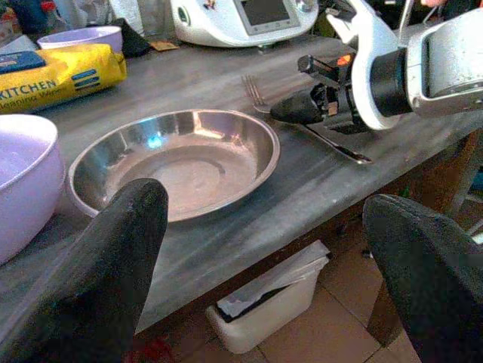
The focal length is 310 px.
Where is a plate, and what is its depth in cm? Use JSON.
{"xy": [176, 158], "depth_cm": 26.9}
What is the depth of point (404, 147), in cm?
26.3
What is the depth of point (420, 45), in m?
0.194
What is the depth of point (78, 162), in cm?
22.4
